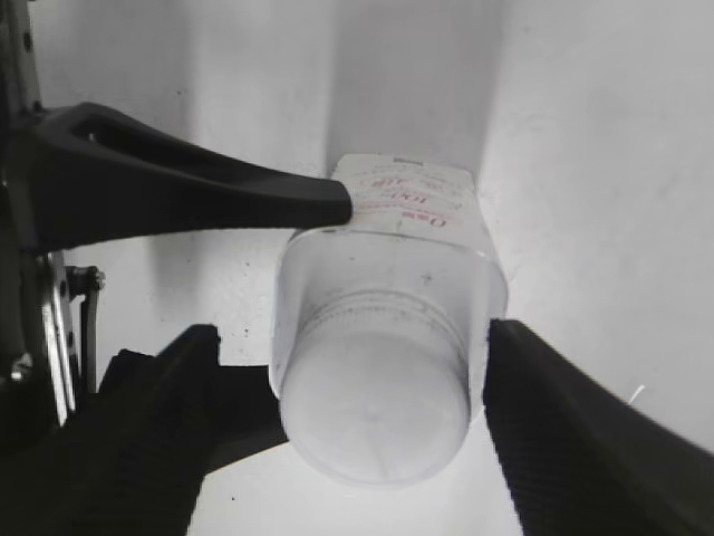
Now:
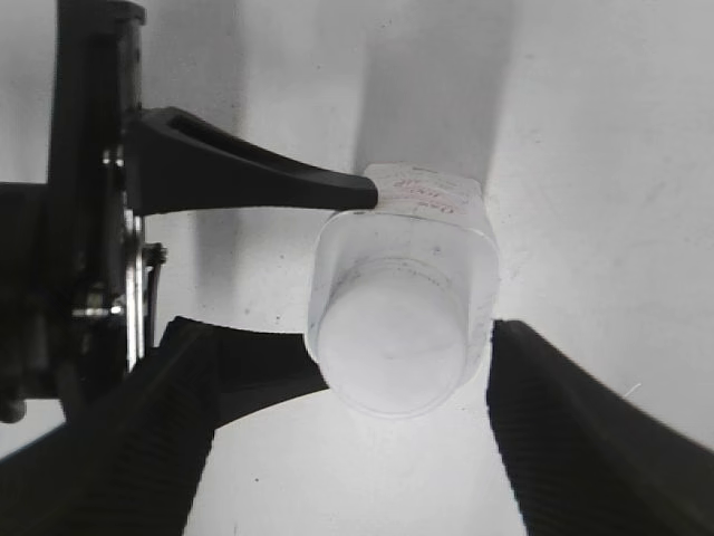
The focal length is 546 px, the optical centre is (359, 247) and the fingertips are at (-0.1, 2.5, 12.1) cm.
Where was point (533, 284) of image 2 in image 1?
[530, 288]
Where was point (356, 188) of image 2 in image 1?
[323, 199]
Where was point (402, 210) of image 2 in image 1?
[383, 226]
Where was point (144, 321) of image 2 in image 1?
[74, 366]
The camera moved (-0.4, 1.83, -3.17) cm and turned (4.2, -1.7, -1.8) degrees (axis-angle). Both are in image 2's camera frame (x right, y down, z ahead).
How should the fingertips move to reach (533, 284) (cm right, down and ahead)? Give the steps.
Same point in image 1: (530, 288)
Lens distortion: small
With the camera's turn undone = (530, 288) rotated by (-4.2, 1.7, 1.8) degrees = (547, 335)
Shift in y = 335 - 284 = 51 px
Pixels from centre = 335 - 247 = 88 px
Depth = (focal length × move down - pixels from centre × move ahead) / shift = (546 × 1.83 - 88 × (-3.17)) / 51 = (999.18 - (-278.96)) / 51 = 1278.14 / 51 = 25.1 cm
Right of the camera = (x - centre x) × depth / focal length = (533 - 359) × 25.1 / 546 = 8.0 cm
Down from the camera = (y - centre y) × depth / focal length = (284 - 247) × 25.1 / 546 = 1.7 cm
Offset = (right, down, depth) - fingertips = (8.0, 1.7, 25.1) - (-0.1, 2.5, 12.1) = (8.1, -0.8, 13.0) cm
Between the fingers? no
